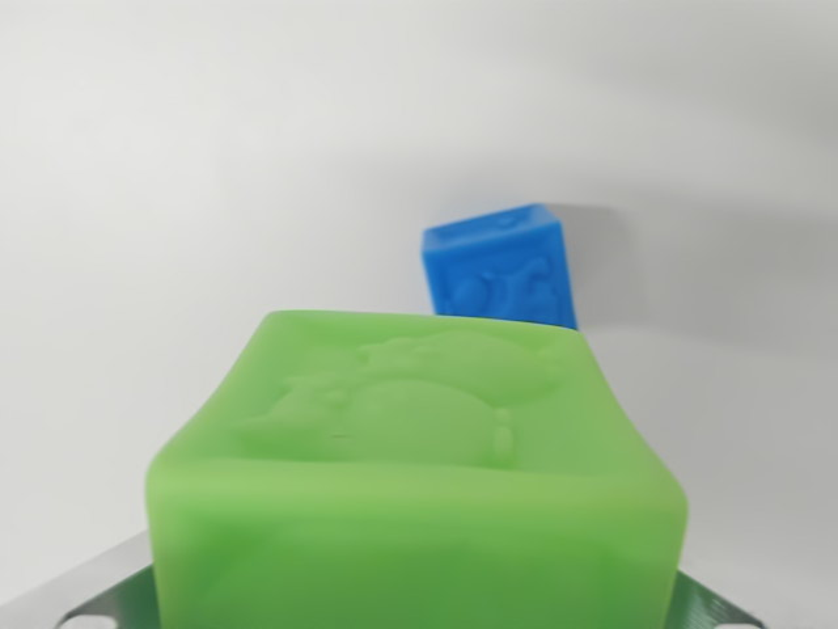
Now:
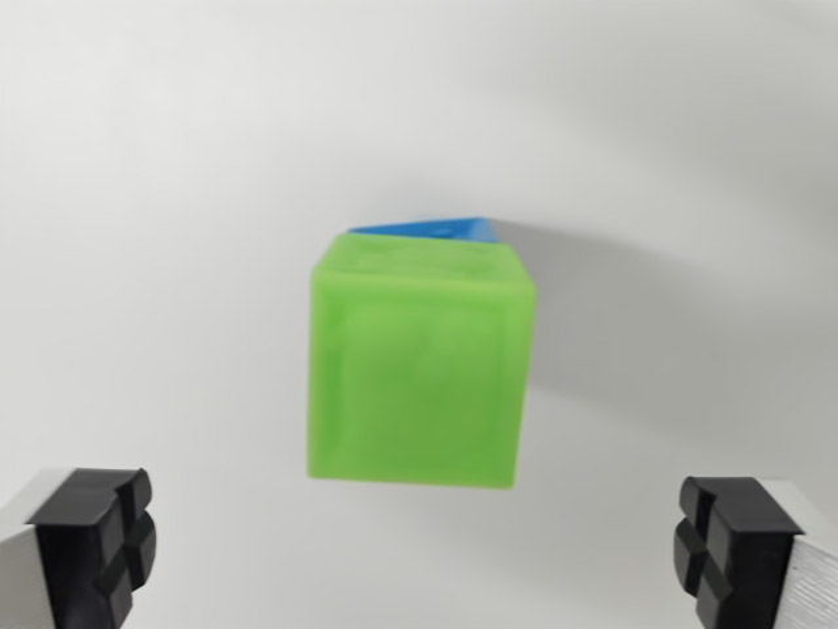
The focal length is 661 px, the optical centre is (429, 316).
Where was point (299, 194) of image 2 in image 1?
[379, 208]
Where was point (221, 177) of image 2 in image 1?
[313, 203]
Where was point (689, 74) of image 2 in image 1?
[699, 55]
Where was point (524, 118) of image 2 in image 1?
[562, 115]
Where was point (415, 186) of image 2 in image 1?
[476, 186]
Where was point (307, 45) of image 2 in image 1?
[372, 82]
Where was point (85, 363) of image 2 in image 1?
[217, 376]
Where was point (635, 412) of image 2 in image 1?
[692, 354]
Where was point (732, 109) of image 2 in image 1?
[741, 80]
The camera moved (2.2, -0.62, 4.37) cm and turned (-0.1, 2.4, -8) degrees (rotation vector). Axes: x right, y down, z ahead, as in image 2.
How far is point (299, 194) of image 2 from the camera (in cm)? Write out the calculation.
In image 1: (379, 208)
Lens distortion: small
With the camera's turn undone = (379, 208) rotated by (0.1, -2.4, 8) degrees = (367, 199)
Parallax in x = 367 - 299 = 68 px
Pixels from centre = 367 - 429 = -62 px
Depth = (focal length * move right - pixels from centre * move ahead) / parallax = (661 * 2.2 - (-62) * 4.37) / 68 = (1454.2 - (-270.94)) / 68 = 1725.14 / 68 = 25.4 cm
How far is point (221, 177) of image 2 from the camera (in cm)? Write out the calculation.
In image 1: (313, 203)
Lens distortion: small
With the camera's turn undone = (313, 203) rotated by (0.1, -2.4, 8) degrees = (301, 184)
Parallax in x = 301 - 221 = 80 px
Pixels from centre = 301 - 429 = -128 px
Depth = (focal length * move right - pixels from centre * move ahead) / parallax = (661 * 2.2 - (-128) * 4.37) / 80 = (1454.2 - (-559.36)) / 80 = 2013.56 / 80 = 25.2 cm
